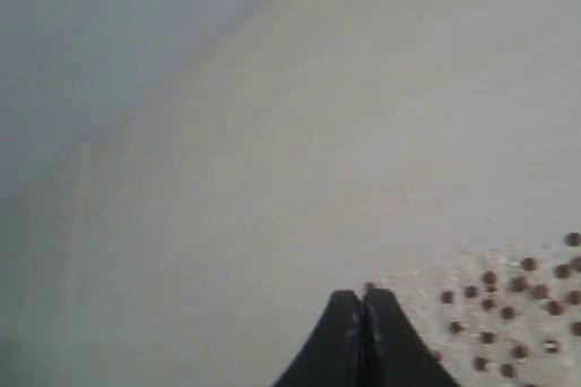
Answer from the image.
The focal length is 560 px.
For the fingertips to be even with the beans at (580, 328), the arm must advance 0.151 meters.
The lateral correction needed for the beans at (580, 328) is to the right.
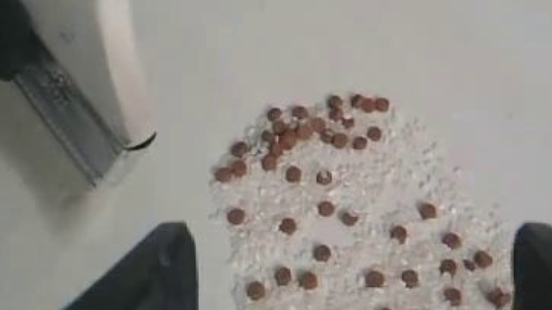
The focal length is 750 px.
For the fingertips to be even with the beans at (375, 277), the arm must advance 0.180 meters.
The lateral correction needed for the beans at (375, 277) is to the right.
